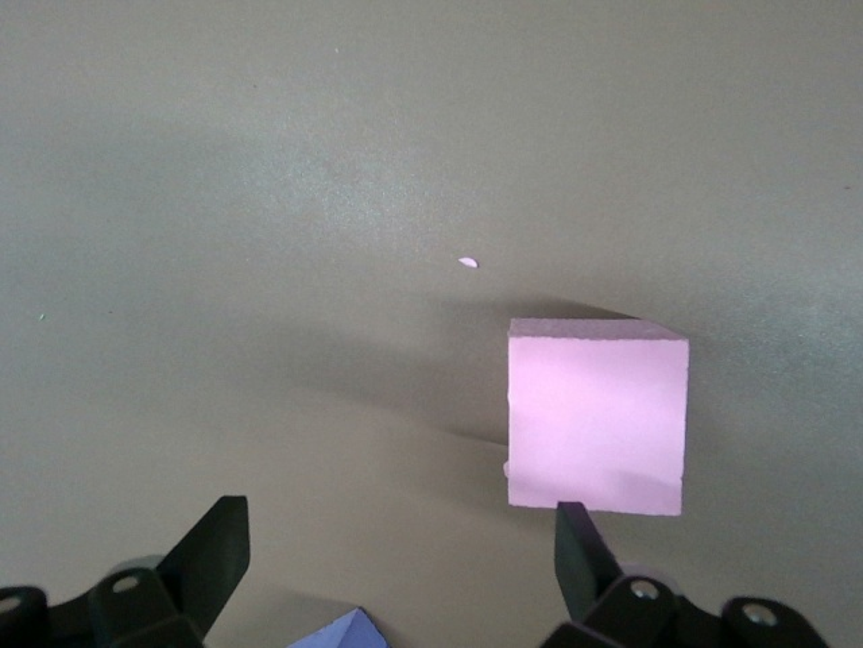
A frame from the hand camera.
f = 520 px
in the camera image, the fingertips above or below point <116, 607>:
above
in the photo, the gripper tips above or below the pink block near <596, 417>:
below
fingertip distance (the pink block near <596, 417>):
7.4 centimetres
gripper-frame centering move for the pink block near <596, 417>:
right by 6.5 centimetres, up by 3.1 centimetres
